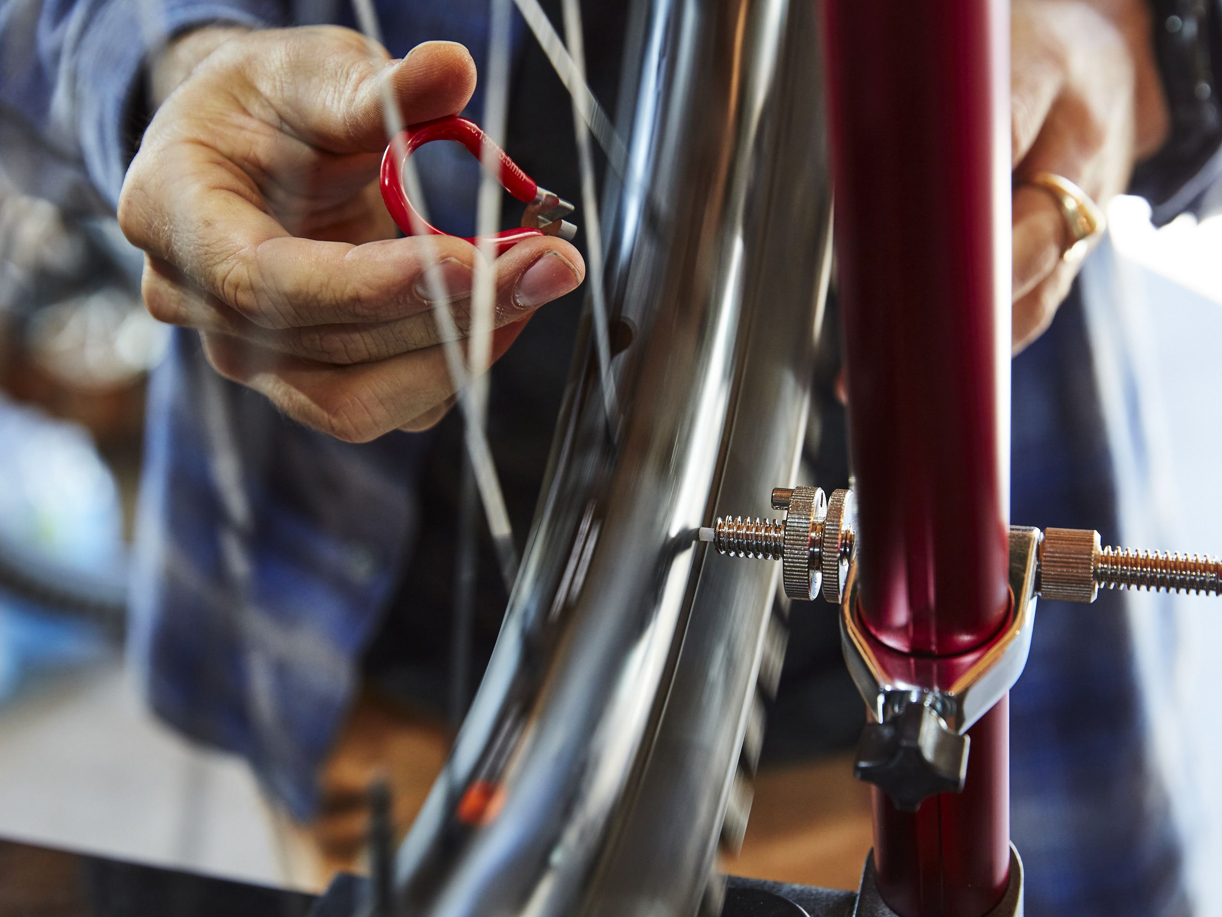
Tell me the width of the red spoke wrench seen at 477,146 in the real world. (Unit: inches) Width-wise, the red spoke wrench seen at 477,146 comes in at 1.0 inches.
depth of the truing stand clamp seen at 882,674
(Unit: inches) The range from the camera to the truing stand clamp seen at 882,674 is 13.9 inches.
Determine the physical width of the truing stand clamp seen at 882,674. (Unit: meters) The real-world width of the truing stand clamp seen at 882,674 is close to 0.053 meters.
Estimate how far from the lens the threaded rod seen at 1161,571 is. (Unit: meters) The range from the camera to the threaded rod seen at 1161,571 is 0.380 meters.
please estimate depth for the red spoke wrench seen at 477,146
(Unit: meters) The red spoke wrench seen at 477,146 has a depth from the camera of 0.372 meters.
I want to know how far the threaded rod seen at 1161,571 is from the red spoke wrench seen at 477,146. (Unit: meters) The distance from the threaded rod seen at 1161,571 to the red spoke wrench seen at 477,146 is 0.195 meters.
